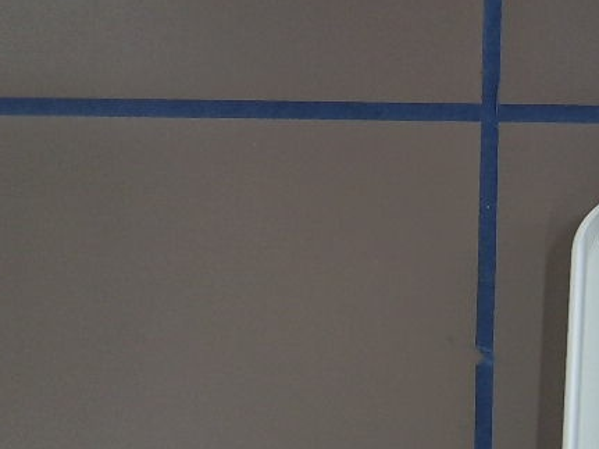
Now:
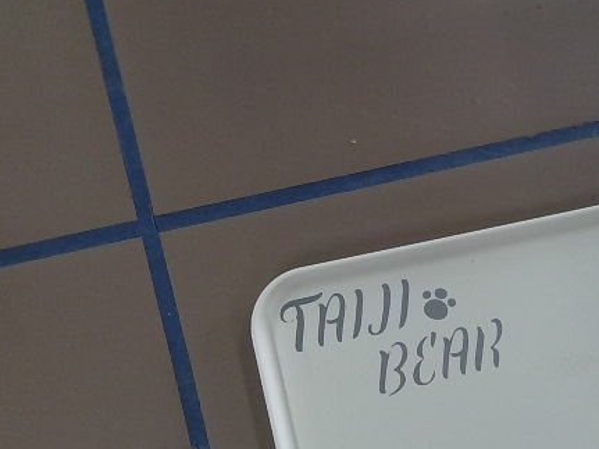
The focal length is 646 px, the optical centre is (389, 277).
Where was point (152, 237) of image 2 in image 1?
[491, 124]
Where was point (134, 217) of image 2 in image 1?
[478, 100]
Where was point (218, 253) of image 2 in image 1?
[552, 157]
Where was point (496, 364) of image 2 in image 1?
out of view
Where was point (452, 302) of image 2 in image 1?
out of view
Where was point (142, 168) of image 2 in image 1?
[499, 52]
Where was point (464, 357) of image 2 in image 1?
out of view
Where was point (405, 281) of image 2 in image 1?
out of view
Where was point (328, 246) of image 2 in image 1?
out of view
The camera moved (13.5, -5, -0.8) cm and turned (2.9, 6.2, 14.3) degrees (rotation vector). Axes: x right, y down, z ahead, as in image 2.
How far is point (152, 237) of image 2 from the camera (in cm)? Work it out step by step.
Same point in image 1: (491, 124)
Lens distortion: small
Corrected for the turn = (491, 124) rotated by (-2.9, -6.2, -14.3) degrees = (384, 148)
Parallax in x = 384 - 152 = 232 px
Pixels from centre = 384 - 389 = -5 px
Depth = (focal length * move right - pixels from centre * move ahead) / parallax = (646 * 13.5 - (-5) * (-0.8)) / 232 = (8721 - 4) / 232 = 8717 / 232 = 37.6 cm
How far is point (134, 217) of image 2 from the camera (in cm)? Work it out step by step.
Same point in image 1: (478, 100)
Lens distortion: small
Corrected for the turn = (478, 100) rotated by (-2.9, -6.2, -14.3) degrees = (366, 128)
Parallax in x = 366 - 134 = 232 px
Pixels from centre = 366 - 389 = -23 px
Depth = (focal length * move right - pixels from centre * move ahead) / parallax = (646 * 13.5 - (-23) * (-0.8)) / 232 = (8721 - 18.4) / 232 = 8702.6 / 232 = 37.5 cm
